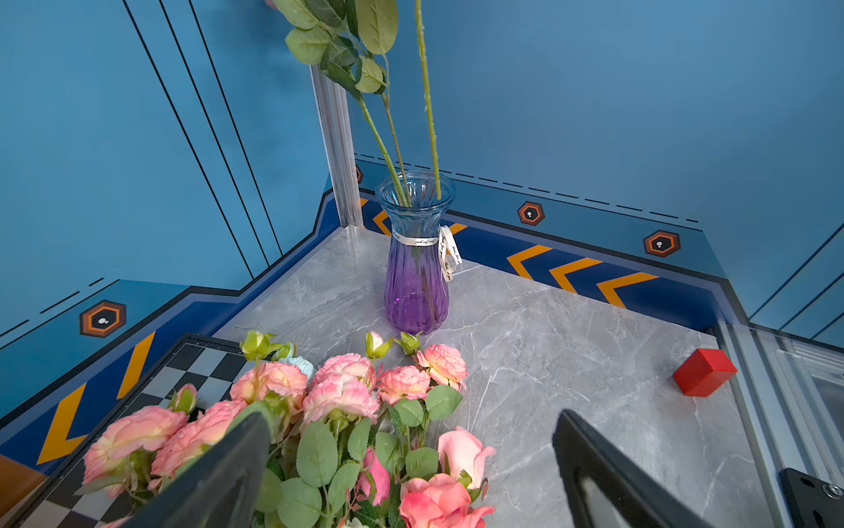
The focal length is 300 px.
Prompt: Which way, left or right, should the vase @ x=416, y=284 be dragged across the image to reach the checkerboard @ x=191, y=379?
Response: Left

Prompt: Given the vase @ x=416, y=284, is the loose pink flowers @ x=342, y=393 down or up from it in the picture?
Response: Down

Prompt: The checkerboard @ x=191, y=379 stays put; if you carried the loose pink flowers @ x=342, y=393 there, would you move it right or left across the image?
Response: Left

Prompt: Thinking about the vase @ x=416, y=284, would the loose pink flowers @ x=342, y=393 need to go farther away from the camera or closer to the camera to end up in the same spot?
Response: Farther

